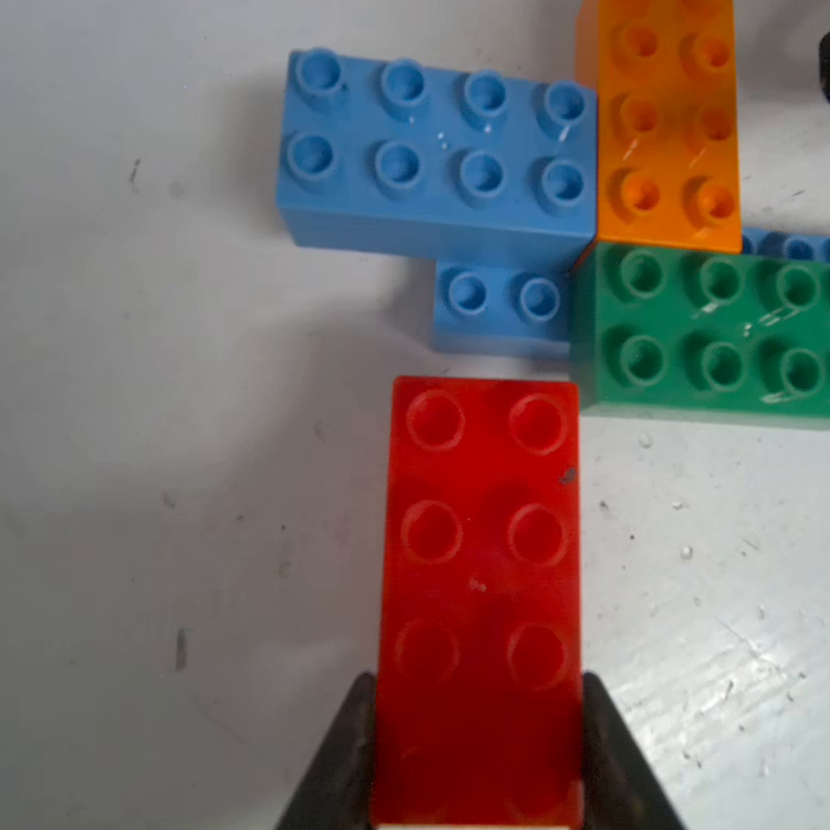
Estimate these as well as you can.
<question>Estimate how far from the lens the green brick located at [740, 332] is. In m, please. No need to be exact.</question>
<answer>about 0.11m</answer>
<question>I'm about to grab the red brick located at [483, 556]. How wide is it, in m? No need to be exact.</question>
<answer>about 0.03m</answer>
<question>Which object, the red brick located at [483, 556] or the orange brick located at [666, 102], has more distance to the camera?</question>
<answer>the orange brick</answer>
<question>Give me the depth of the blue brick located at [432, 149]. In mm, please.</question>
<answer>about 107mm</answer>
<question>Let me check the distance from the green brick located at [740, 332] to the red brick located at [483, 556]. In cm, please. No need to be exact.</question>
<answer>about 7cm</answer>
